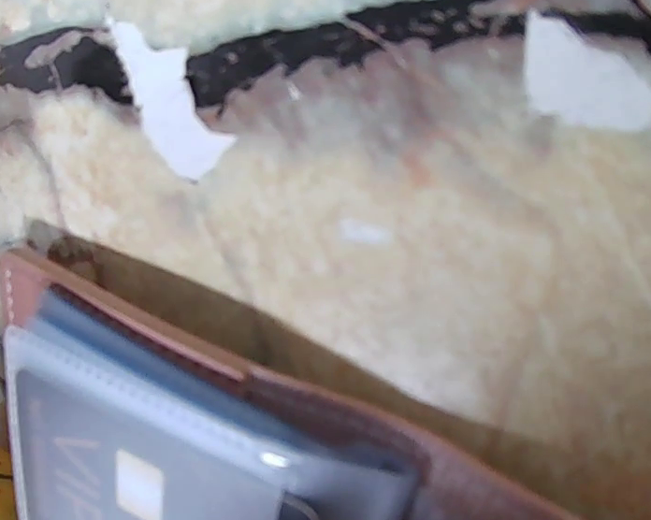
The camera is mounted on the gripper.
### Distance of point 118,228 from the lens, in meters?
Point 118,228 is at a depth of 0.096 m.

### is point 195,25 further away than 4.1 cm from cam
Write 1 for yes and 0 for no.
1

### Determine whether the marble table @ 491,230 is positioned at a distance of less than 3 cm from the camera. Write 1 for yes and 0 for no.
0

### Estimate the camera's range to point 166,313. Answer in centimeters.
The depth of point 166,313 is 9.4 cm.

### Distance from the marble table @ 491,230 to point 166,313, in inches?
Between point 166,313 and the marble table @ 491,230, the distance is 2.0 in.

